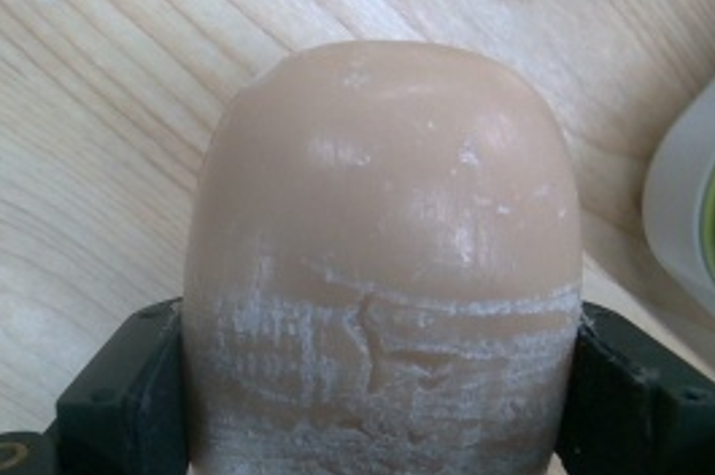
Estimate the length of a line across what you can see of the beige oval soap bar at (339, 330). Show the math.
Physical size ≈ 5.1 cm
Opposite edges: (184, 330), (573, 330)
Apparent size = 573 - 184 = 389 px
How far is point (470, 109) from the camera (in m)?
0.066
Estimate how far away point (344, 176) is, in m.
0.064
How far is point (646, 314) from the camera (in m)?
0.143
